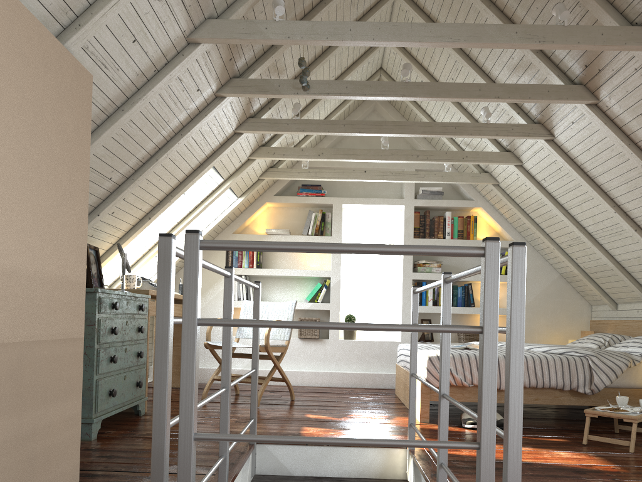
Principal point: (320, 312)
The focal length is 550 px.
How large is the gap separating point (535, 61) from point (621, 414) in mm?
1997

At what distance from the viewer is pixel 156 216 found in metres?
3.75

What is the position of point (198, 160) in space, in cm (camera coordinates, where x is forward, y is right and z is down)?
(364, -81, -100)

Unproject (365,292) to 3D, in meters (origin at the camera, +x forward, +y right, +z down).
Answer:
(5.72, 0.47, -0.21)

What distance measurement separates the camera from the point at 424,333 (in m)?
5.27

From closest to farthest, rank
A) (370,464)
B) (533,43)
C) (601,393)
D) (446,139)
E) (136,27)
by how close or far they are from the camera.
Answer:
1. (136,27)
2. (533,43)
3. (370,464)
4. (601,393)
5. (446,139)

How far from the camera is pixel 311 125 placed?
3.65 m

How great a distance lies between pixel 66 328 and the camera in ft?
6.39

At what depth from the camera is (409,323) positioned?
211 inches

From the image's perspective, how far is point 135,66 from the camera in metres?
2.36

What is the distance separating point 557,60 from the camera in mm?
3030

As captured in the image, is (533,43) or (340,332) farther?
(340,332)

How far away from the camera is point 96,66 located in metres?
2.18

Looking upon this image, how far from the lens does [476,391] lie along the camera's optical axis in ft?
11.6

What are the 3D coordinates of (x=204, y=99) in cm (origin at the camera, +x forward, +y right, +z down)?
(302, -64, -117)

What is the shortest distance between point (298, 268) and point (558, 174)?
8.50ft

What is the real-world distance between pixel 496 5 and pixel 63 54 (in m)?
2.36

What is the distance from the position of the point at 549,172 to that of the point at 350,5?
5.98 ft

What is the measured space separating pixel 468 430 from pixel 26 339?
249cm

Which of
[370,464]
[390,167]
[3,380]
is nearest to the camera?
[3,380]

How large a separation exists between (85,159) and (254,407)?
1.39 meters

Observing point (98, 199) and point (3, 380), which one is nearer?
point (3, 380)

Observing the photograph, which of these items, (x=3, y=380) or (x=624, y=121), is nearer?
(x=3, y=380)
